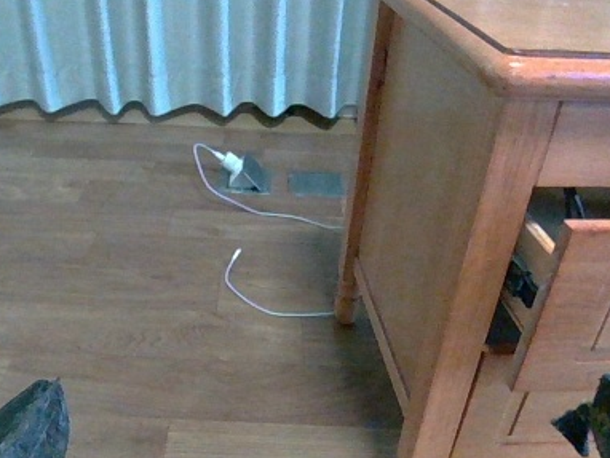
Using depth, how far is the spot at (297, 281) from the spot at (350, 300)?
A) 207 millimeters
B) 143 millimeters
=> B)
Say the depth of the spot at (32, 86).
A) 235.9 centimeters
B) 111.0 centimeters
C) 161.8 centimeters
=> C)
